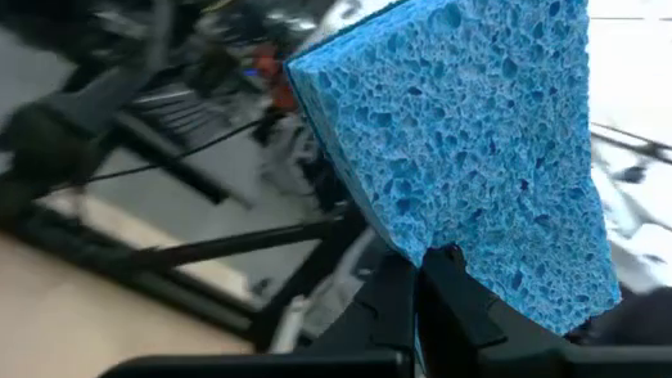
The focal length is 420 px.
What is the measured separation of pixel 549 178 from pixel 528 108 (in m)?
0.021

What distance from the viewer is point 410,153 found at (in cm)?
9.4

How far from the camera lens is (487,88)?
9.4cm

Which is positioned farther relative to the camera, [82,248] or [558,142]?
[82,248]

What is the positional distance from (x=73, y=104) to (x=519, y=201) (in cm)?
52.2

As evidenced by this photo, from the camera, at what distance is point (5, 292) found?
43.4 centimetres

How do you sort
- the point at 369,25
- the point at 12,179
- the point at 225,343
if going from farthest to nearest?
the point at 225,343 > the point at 12,179 > the point at 369,25

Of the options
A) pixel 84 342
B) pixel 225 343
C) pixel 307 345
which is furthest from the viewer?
pixel 307 345

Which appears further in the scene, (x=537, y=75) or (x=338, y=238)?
(x=338, y=238)

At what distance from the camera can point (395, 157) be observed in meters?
0.093

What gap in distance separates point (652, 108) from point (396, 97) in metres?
4.127

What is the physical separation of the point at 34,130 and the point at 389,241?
1.688 ft

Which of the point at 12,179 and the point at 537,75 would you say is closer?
the point at 537,75

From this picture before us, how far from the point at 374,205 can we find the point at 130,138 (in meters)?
0.846

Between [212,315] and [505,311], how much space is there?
59.6 centimetres

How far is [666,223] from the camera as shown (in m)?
3.264

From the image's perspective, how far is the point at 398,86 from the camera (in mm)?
89

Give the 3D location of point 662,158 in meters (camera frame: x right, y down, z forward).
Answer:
(2.759, -0.256, 3.281)

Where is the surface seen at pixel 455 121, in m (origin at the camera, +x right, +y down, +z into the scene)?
(0.028, -0.016, 0.094)

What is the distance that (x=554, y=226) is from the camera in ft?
0.370

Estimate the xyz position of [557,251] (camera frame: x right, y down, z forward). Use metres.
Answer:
(0.064, 0.018, 0.115)

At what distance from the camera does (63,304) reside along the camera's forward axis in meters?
0.467

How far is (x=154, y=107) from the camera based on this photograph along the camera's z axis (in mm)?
933
